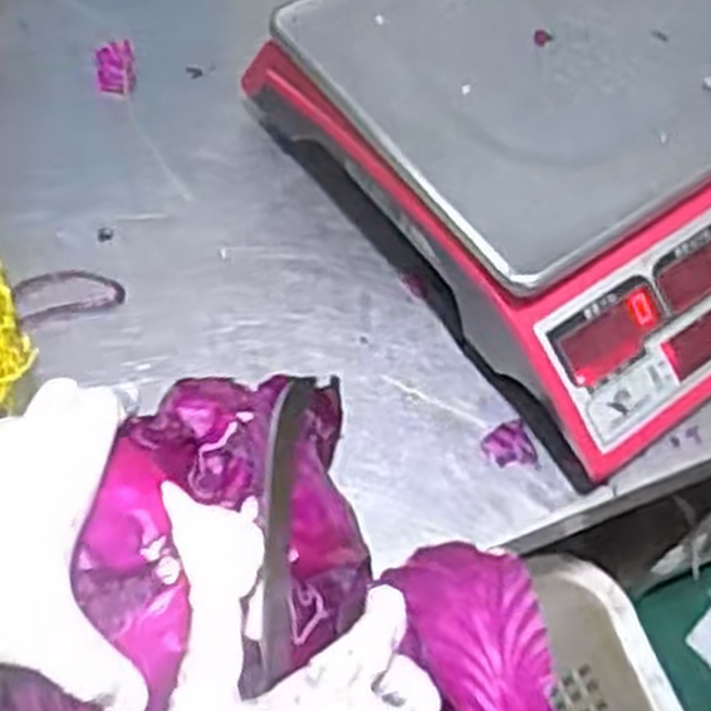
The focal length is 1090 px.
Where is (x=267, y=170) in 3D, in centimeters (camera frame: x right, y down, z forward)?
(-5.5, -11.7, 68.6)

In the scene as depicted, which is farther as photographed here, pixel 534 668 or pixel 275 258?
pixel 275 258

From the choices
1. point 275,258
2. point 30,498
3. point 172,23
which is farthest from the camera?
point 172,23

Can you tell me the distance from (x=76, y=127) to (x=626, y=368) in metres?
0.367

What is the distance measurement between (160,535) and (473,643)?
0.213 m

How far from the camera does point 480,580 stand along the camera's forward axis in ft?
1.893

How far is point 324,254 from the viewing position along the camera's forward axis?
657 mm

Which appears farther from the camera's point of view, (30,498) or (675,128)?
(675,128)

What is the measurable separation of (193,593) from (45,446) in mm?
80

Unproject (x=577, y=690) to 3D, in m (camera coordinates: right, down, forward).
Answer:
(0.176, 0.265, 0.861)

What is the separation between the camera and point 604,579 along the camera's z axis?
792 mm

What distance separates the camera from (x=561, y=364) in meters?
0.559

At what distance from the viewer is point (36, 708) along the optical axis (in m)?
0.431

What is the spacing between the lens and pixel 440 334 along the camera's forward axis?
63.2cm

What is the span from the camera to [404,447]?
0.598 meters

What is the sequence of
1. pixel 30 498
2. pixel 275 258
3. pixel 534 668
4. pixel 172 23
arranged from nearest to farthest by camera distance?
pixel 30 498 → pixel 534 668 → pixel 275 258 → pixel 172 23

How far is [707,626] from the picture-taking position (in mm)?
1331

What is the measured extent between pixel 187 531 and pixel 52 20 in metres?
0.439

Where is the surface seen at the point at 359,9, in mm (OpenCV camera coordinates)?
(3, -195, 606)

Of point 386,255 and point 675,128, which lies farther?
point 386,255

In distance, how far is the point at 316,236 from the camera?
0.663 metres

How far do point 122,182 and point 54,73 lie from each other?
3.87 inches

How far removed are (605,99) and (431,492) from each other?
0.238 meters
